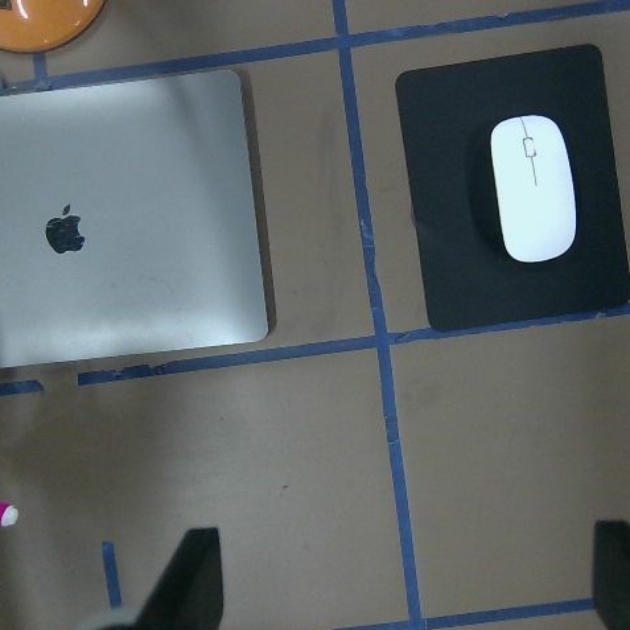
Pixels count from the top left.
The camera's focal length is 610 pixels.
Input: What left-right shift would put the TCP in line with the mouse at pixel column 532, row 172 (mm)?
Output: Best guess: 120 mm to the right.
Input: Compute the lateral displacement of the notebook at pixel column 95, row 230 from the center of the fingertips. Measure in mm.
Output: Roughly 223 mm to the left for the notebook at pixel column 95, row 230.
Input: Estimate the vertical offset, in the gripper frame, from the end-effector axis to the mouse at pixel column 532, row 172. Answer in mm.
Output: The up/down offset of the mouse at pixel column 532, row 172 from the tool axis, in the end effector's frame, is 133 mm up.
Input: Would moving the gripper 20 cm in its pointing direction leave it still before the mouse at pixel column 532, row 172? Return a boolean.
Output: true
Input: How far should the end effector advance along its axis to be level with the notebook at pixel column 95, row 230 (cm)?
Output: Approx. 34.4 cm.
